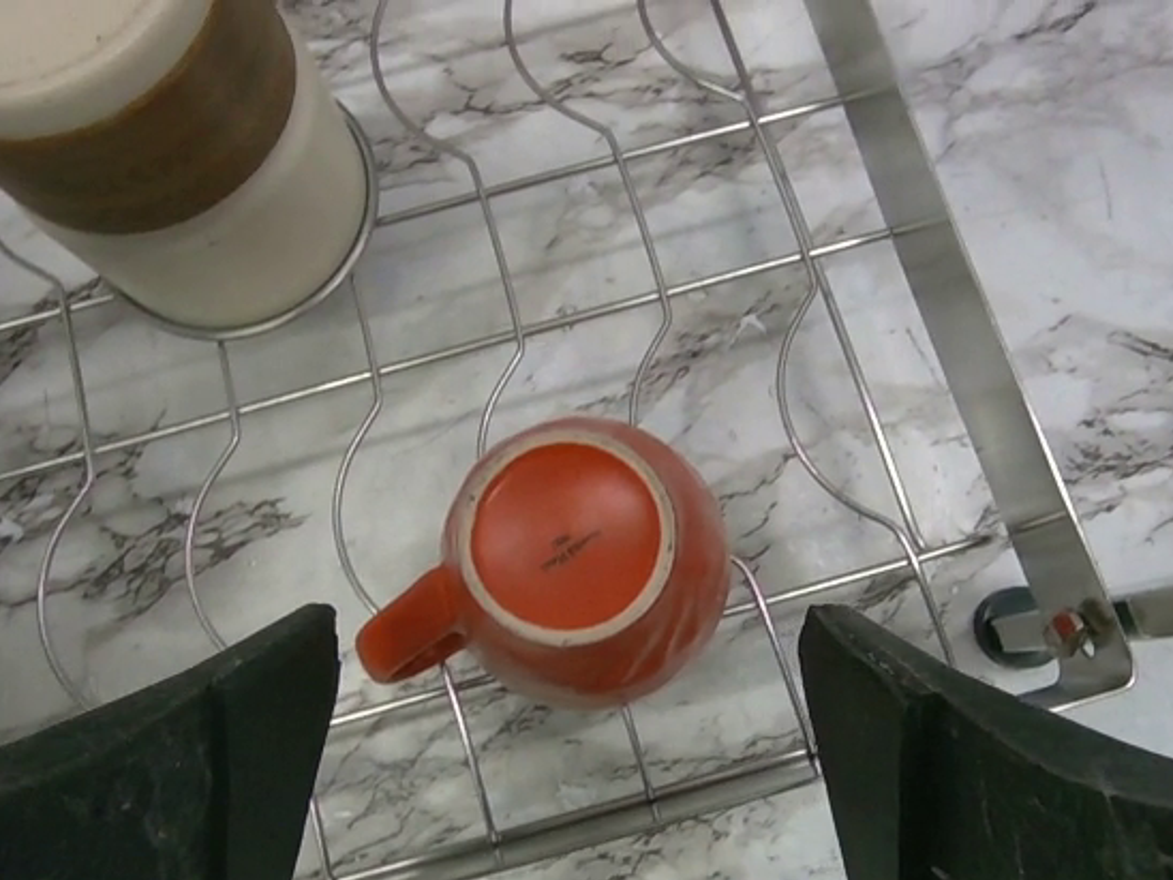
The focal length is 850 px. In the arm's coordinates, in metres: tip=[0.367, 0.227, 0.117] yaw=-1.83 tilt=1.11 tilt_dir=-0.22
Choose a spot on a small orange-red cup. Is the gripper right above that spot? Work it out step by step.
Small orange-red cup: pixel (572, 562)
Spot straight below the gripper: (568, 621)
Gap right in the picture ≈ 0.002 m
Gap up in the picture ≈ 0.010 m
Picture right, in the arm's axes = (cos(yaw), sin(yaw)) = (cos(-1.83), sin(-1.83)) = (-0.256, -0.967)
Picture up, in the arm's axes = (-sin(yaw), cos(yaw)) = (0.967, -0.256)
Move = gap right × picture right + gap up × picture up = 0.002 × (-0.256, -0.967) + 0.010 × (0.967, -0.256) = (0.009, -0.004) m
Target = tip + move = (0.367, 0.227) + (0.009, -0.004) = (0.376, 0.223) m
Length of the move = √(0.009² + (-0.004)²) = 0.010 m
Lined up (within 0.02 m)? 0.010 < 0.02, so yes
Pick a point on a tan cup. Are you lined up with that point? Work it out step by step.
Tan cup: pixel (144, 150)
Spot straight below the gripper: (568, 621)
Gap right in the picture ≈ -0.075 m
Gap up in the picture ≈ 0.083 m
Picture right, in the arm's axes = (cos(yaw), sin(yaw)) = (cos(-1.83), sin(-1.83)) = (-0.256, -0.967)
Picture up, in the arm's axes = (-sin(yaw), cos(yaw)) = (0.967, -0.256)
Move = gap right × picture right + gap up × picture up = -0.075 × (-0.256, -0.967) + 0.083 × (0.967, -0.256) = (0.099, 0.051) m
Target = tip + move = (0.367, 0.227) + (0.099, 0.051) = (0.466, 0.278) m
Length of the move = √(0.099² + 0.051²) = 0.111 m
Lined up (within 0.02 m)? 0.111 ≥ 0.02, so no
